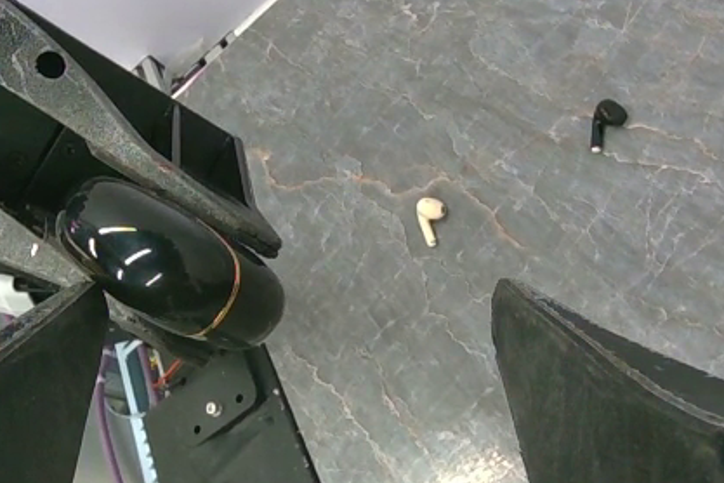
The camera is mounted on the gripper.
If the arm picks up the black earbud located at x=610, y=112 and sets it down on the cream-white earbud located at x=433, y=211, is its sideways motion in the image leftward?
Yes.
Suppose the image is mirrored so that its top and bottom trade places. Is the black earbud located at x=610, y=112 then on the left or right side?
Right.
